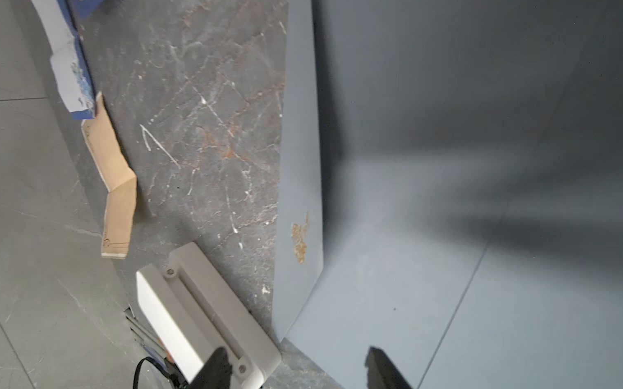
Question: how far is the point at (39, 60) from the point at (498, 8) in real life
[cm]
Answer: From the point at (498, 8) to the point at (39, 60) it is 60.2 centimeters.

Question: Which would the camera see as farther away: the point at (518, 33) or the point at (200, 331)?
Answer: Ranking the point at (518, 33) and the point at (200, 331) by depth, the farther comes out as the point at (200, 331).

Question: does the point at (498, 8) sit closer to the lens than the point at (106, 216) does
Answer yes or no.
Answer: Yes.

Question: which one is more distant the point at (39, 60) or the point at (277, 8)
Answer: Of the point at (39, 60) and the point at (277, 8), the more distant from the viewpoint is the point at (39, 60).

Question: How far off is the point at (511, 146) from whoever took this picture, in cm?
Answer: Seen from the camera, the point at (511, 146) lies at a depth of 9.6 centimeters.

